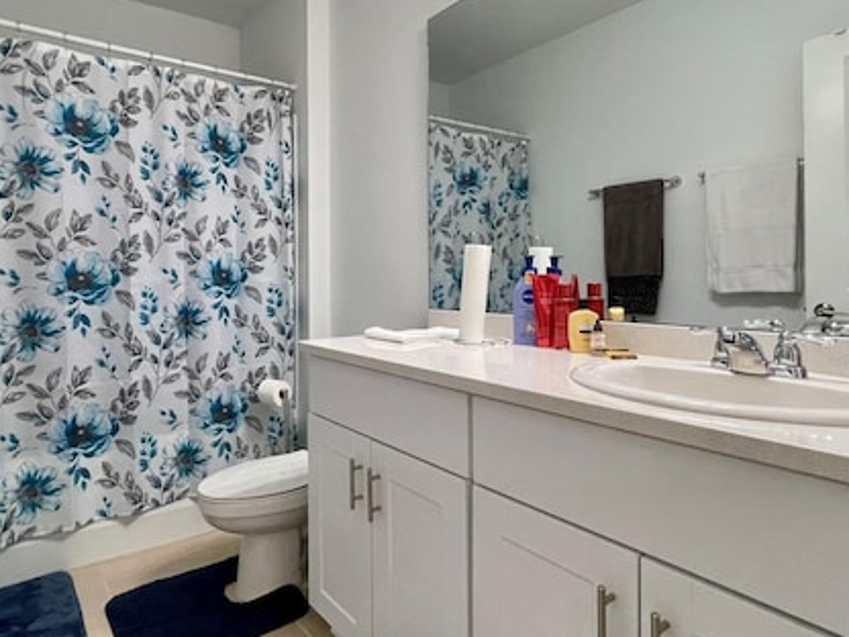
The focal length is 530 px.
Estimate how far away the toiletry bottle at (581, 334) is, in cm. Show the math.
Opposite edges: (583, 308), (583, 354)
Physical size ≈ 11.0 cm
Apparent size = 354 − 308 = 46 px
Distance = focal length × physical size / apparent size = 530 × 11.0 / 46 = 126.7 cm
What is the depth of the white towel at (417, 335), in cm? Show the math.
Opposite edges: (364, 335), (458, 335)
Physical size ≈ 28.0 cm
Apparent size = 458 − 364 = 94 px
Distance = focal length × physical size / apparent size = 530 × 28.0 / 94 = 157.9 cm
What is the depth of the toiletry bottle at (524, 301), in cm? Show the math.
Opposite edges: (525, 257), (524, 345)
Physical size ≈ 24.0 cm
Apparent size = √((525 − 524)² + (345 − 257)²) = 88 px
Distance = focal length × physical size / apparent size = 530 × 24.0 / 88 = 144.5 cm
